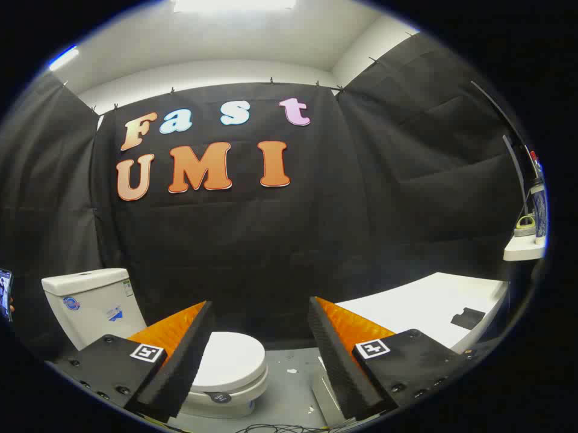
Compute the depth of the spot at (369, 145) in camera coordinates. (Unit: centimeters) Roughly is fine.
113 centimeters

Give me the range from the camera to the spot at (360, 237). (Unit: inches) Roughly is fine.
45 inches

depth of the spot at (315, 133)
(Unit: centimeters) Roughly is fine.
118 centimeters

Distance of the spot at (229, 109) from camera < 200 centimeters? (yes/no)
yes

